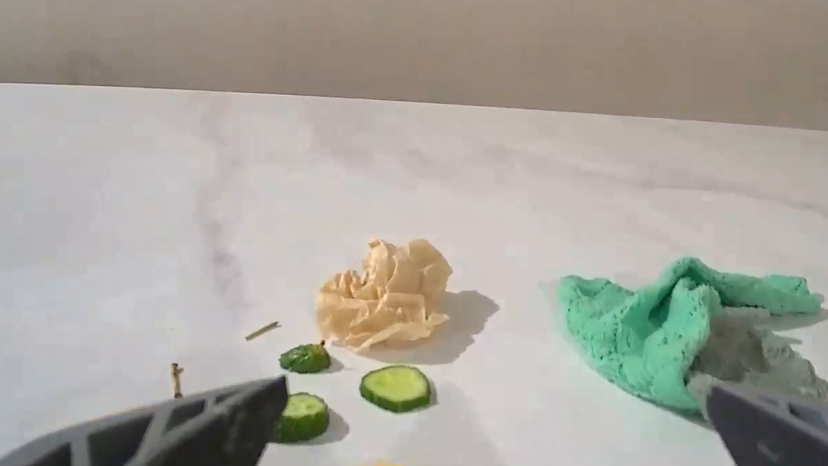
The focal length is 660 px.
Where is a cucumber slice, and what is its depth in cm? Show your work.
Pixel: (397, 389)
Opposite edges: (361, 394), (430, 383)
Apparent size = √((430 − 361)² + (394 − 383)²) = 70 px
Actual size ≈ 2.9 cm
Distance = focal length × actual size ÷ apparent size = 660 × 2.9 ÷ 70 = 27.3 cm
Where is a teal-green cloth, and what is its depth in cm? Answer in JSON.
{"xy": [640, 337], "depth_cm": 30.9}
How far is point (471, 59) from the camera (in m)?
1.078
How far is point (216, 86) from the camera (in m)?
1.113
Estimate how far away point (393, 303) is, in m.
0.312
